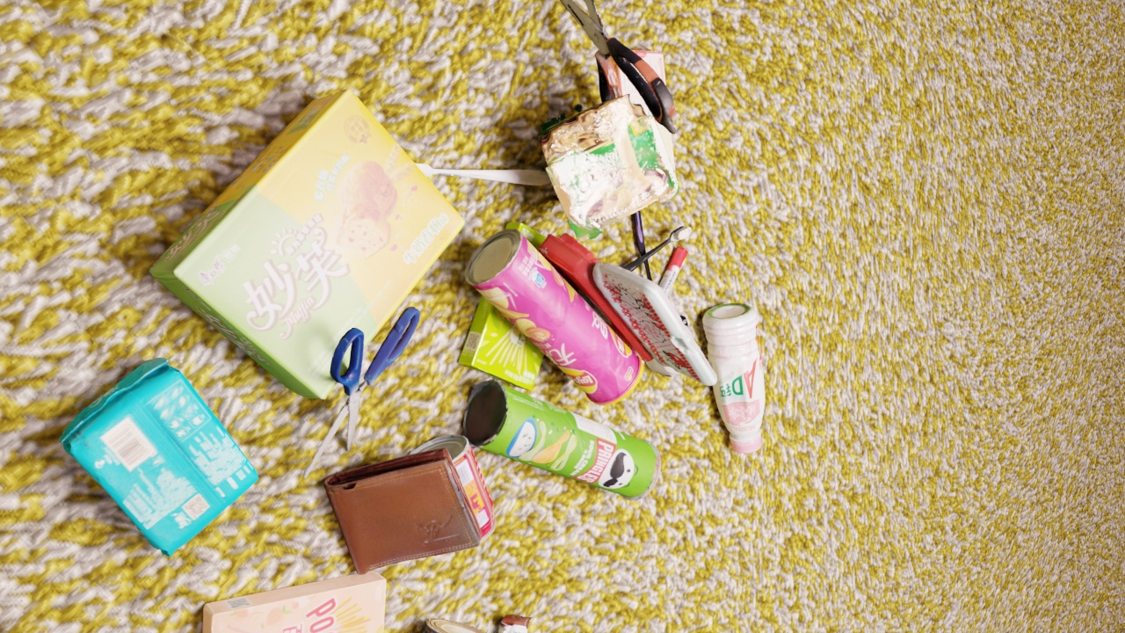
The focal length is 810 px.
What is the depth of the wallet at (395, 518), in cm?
72.7
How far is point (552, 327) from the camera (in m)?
0.77
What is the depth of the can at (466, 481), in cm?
77.5
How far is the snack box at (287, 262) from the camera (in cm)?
67.3
